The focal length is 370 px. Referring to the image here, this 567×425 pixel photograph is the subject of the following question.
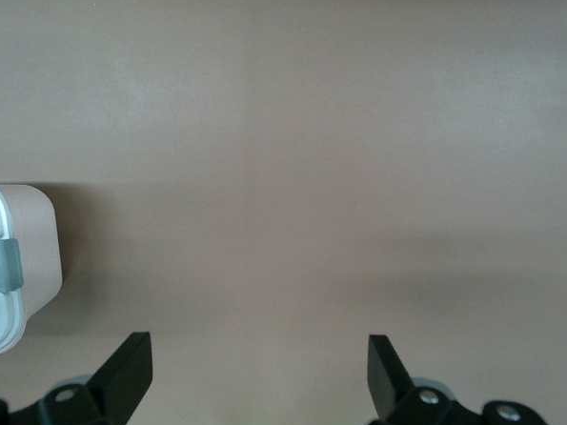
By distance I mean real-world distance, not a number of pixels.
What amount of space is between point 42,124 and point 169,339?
1.323ft

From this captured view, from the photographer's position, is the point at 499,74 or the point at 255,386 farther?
the point at 255,386

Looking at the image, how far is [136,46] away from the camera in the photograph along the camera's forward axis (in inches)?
21.88

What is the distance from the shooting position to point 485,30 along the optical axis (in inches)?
21.67

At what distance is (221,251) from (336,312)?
219mm

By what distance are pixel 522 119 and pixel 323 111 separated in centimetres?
31.6

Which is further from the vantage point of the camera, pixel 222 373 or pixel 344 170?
pixel 222 373

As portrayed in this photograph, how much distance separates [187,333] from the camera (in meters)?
0.631

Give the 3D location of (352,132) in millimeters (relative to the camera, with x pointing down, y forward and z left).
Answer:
(-125, 576, -108)

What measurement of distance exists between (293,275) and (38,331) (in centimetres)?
44.6

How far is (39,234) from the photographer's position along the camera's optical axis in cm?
53.7

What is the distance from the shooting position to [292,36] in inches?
21.77

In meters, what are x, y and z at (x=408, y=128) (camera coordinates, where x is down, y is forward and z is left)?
(-0.132, 0.574, -0.196)

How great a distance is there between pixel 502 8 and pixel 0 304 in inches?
31.51

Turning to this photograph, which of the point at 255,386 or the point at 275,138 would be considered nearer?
the point at 275,138

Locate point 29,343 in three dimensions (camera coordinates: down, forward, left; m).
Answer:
(0.225, 0.635, 0.437)

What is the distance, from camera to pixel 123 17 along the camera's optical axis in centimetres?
54.9

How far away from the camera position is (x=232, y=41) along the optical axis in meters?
0.554

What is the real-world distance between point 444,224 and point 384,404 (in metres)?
0.524

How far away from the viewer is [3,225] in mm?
449

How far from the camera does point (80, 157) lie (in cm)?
58.3
